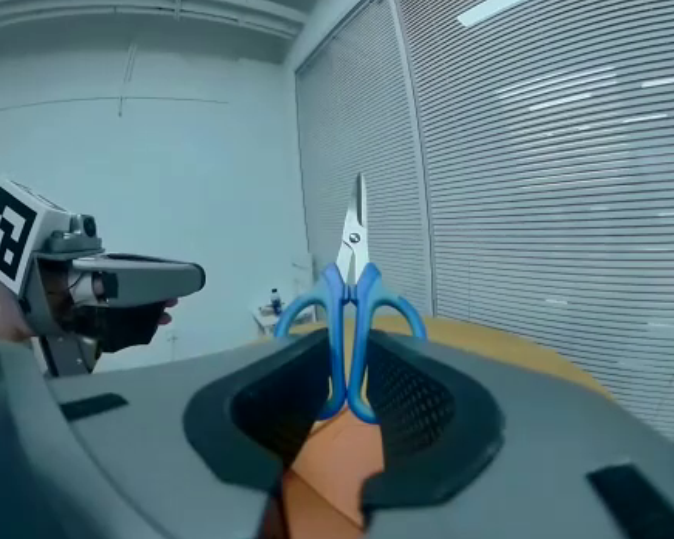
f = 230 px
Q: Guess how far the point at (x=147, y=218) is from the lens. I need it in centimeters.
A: About 141.8 cm from the camera.
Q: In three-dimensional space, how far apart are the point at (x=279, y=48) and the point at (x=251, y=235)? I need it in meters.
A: The distance is about 1.800 m.
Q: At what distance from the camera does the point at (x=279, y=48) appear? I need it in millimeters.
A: Around 1571 mm.
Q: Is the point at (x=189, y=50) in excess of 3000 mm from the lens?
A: No.
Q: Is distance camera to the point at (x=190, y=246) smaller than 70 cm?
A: No.
